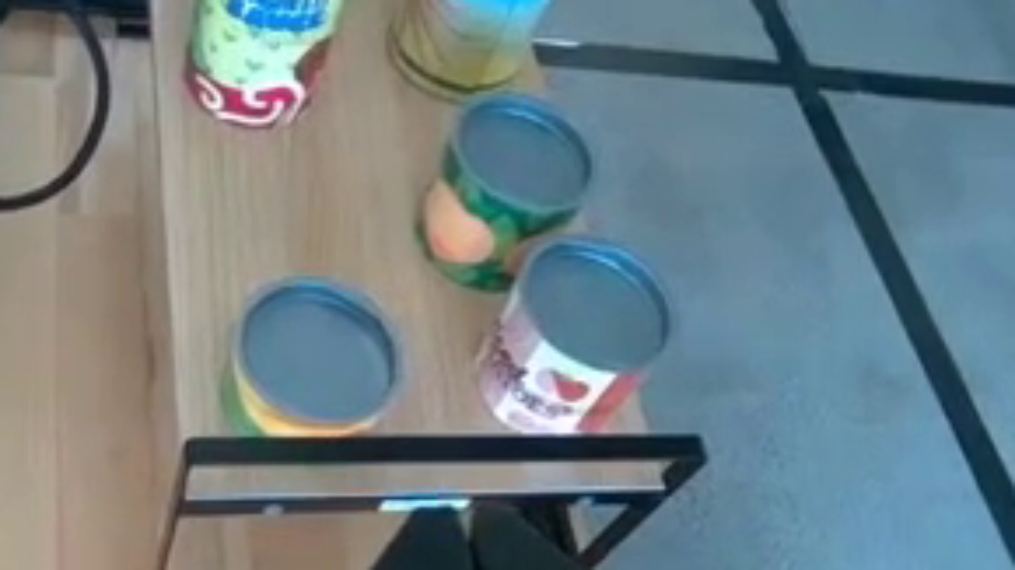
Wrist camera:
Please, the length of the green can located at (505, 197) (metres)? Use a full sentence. The maximum extent of the green can located at (505, 197) is roughly 0.085 m.
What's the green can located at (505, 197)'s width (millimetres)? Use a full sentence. A grasp on the green can located at (505, 197) requires a jaw opening of about 54 mm.
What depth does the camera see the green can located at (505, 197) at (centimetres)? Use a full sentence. The green can located at (505, 197) has a depth from the camera of 45.1 cm.
